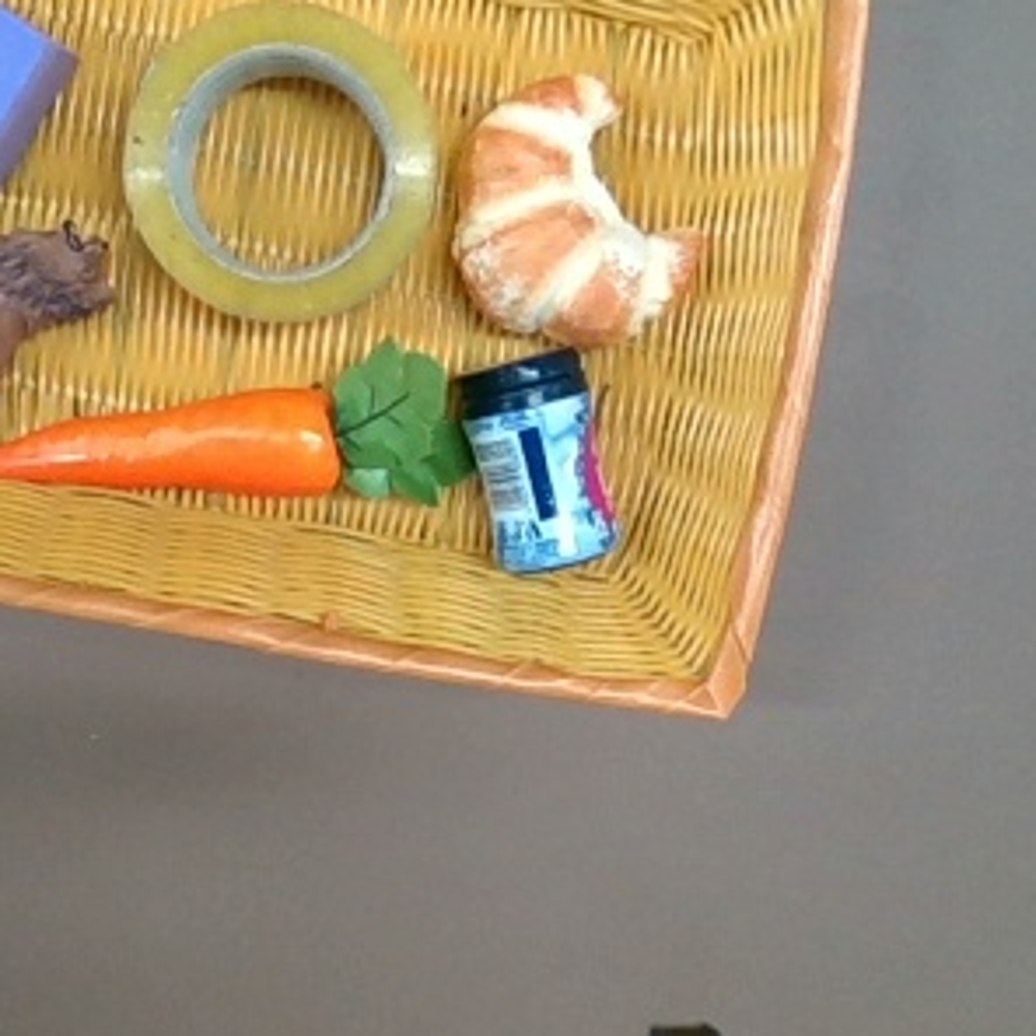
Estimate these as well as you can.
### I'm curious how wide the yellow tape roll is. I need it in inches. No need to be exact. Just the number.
4

